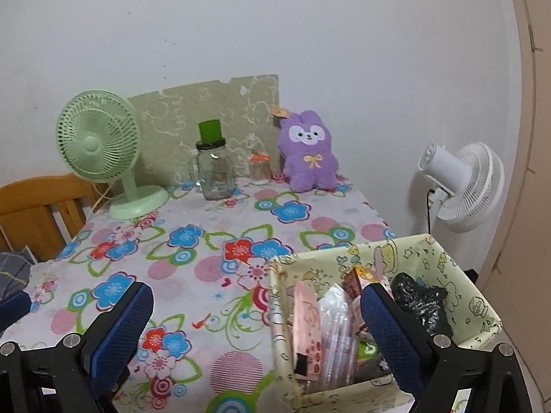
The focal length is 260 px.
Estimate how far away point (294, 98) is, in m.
0.658
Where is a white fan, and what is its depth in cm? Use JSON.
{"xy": [460, 180], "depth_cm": 57.3}
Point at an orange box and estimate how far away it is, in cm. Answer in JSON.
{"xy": [360, 278], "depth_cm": 23.4}
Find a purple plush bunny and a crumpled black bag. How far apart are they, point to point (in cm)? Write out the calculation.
Purple plush bunny: pixel (309, 153), depth: about 60.3 cm
Crumpled black bag: pixel (422, 303), depth: about 21.4 cm
Gap in the image plane: about 23.7 cm
Depth gap = 60.3 - 21.4 = 38.9 cm
Distance = sqrt(gap in the image plane^2 + depth gap^2) = sqrt(23.7^2 + 38.9^2) = 45.6 cm
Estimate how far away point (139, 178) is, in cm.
74.5
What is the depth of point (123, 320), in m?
0.081
